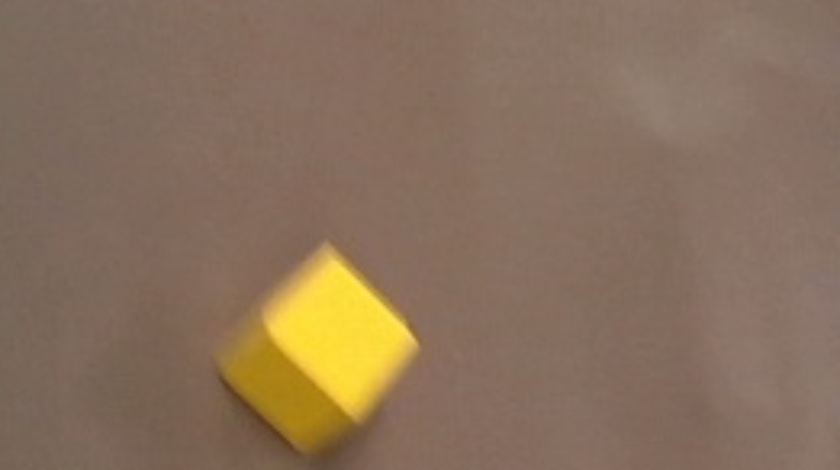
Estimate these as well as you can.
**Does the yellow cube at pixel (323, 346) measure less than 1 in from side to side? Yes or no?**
no

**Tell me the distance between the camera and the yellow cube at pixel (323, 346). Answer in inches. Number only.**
19.3

